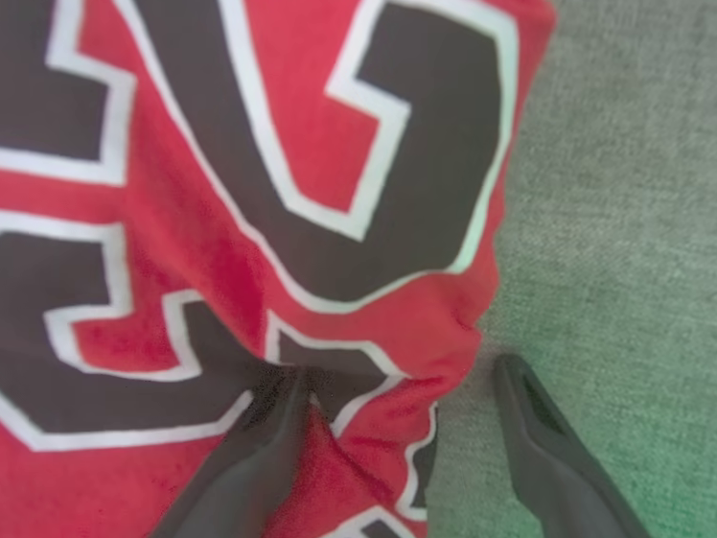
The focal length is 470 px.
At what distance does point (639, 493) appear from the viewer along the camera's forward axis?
83 millimetres

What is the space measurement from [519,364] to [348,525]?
4.3 centimetres

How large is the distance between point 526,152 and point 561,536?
0.067 metres

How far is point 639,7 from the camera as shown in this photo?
87 mm

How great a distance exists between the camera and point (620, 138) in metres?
0.086

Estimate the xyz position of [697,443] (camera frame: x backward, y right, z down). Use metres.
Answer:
(-0.081, 0.062, 0.032)

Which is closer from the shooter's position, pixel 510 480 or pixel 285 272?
pixel 285 272

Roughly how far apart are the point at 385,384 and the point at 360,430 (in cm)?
1.0

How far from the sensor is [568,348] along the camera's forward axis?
8.6cm

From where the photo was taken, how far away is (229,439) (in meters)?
0.081

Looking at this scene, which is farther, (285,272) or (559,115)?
(559,115)

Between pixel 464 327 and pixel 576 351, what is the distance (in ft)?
0.086

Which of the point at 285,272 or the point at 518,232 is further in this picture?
the point at 518,232

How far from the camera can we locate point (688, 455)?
3.20 inches

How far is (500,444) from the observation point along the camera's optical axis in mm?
89

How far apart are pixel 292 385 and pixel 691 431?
74 millimetres

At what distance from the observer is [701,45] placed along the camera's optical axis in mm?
84

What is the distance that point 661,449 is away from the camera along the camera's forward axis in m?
0.082

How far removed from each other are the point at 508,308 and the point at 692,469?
45 millimetres

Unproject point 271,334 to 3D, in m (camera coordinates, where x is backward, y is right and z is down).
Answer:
(-0.073, -0.013, 0.010)

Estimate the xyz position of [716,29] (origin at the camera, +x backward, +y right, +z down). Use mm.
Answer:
(-84, 67, -45)
